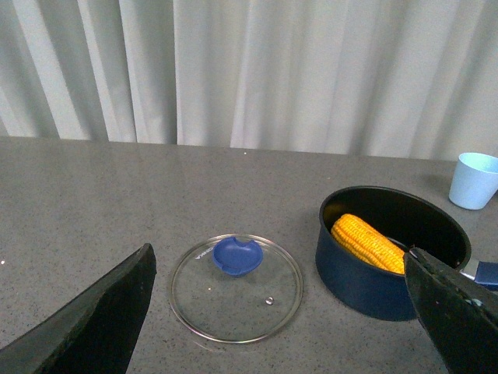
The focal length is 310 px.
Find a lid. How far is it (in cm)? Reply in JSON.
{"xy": [235, 288], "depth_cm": 38.9}
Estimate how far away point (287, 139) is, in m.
0.74
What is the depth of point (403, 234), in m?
0.45
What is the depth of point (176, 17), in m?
0.57
